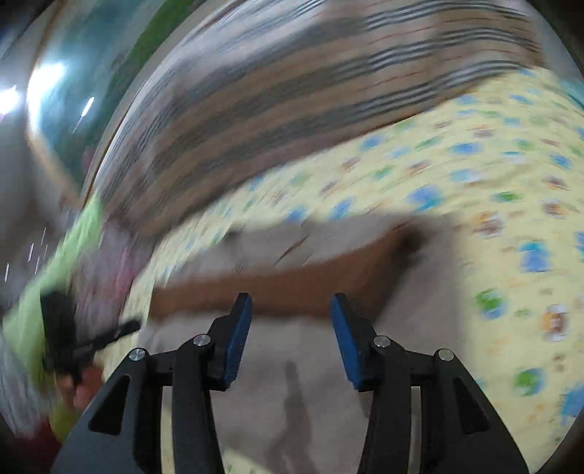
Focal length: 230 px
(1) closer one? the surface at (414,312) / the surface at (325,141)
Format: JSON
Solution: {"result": "surface at (414,312)"}
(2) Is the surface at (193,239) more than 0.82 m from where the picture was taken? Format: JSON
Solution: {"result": false}
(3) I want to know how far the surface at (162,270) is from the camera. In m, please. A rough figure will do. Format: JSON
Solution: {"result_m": 0.51}
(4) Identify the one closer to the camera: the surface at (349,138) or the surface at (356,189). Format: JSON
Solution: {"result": "surface at (356,189)"}
